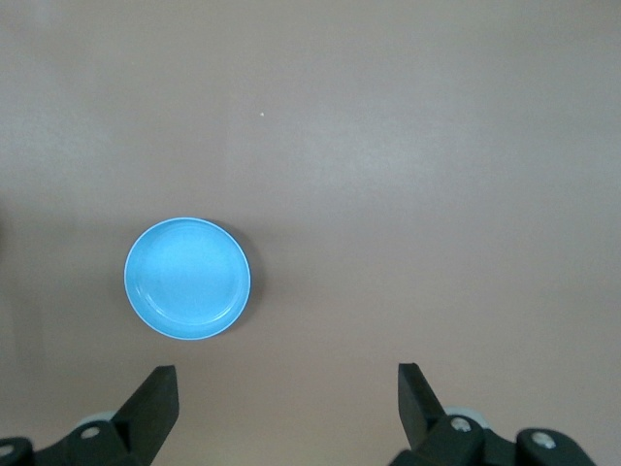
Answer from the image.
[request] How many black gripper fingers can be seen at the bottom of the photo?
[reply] Two black gripper fingers can be seen.
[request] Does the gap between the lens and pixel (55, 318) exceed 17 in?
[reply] Yes.
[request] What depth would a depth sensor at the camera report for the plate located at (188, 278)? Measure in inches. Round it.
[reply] 24 in.
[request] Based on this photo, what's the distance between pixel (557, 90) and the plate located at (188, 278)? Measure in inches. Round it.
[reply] 26 in.
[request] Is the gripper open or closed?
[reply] The gripper is open.
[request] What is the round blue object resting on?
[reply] It is resting on a plain greyish-beige surface.
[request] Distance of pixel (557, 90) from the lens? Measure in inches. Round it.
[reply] 23 in.
